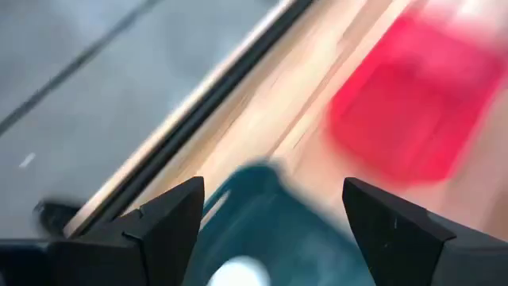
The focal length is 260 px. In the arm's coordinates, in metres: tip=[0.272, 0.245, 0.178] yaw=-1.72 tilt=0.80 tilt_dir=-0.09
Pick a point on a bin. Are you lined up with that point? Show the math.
Bin: pixel (270, 230)
Spot straight below the gripper: (278, 237)
Error right in the image ≈ -0.008 m
Error up in the image ≈ 0.007 m
Image right, in the arm's axes = (cos(yaw), sin(yaw)) = (cos(-1.72), sin(-1.72)) = (-0.149, -0.989)
Image up, in the arm's axes = (-sin(yaw), cos(yaw)) = (0.989, -0.149)
Move = error right * image right + error up * image up = -0.008 * (-0.149, -0.989) + 0.007 * (0.989, -0.149) = (0.008, 0.007) m
New position = tip + move = (0.272, 0.245) + (0.008, 0.007) = (0.280, 0.252) m
Distance to move = sqrt(0.008^2 + 0.007^2) = 0.011 m
Lined up (within 0.02 m)? 0.011 < 0.02, so yes
